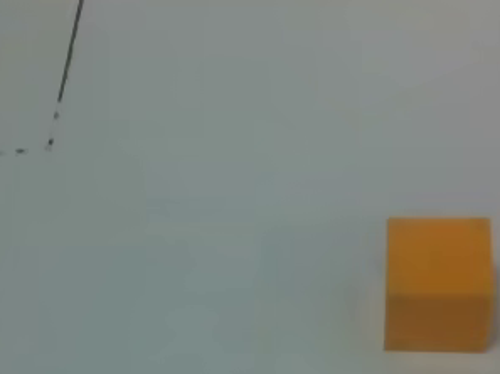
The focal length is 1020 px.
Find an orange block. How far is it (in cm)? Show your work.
Location: (440, 260)
Endpoints: (439, 219), (439, 351)
Apparent size = 351 - 219 = 132 px
Actual size: about 5.0 cm
Depth = focal length * actual size / apparent size = 1020 * 5.0 / 132 = 38.6 cm
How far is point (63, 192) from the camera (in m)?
0.484
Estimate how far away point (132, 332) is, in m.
0.428
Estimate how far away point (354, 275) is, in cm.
43.1
